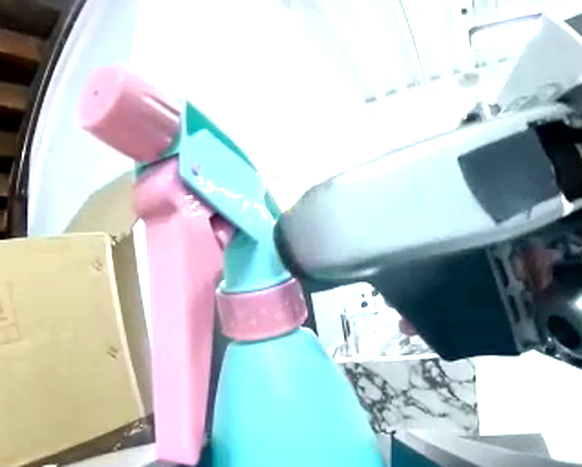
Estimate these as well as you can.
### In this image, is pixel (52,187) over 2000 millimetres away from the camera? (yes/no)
No

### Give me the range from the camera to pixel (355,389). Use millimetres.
620 millimetres

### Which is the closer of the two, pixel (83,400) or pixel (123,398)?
Pixel (83,400)

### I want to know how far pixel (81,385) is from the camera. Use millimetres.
275 millimetres

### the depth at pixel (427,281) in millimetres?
115 millimetres

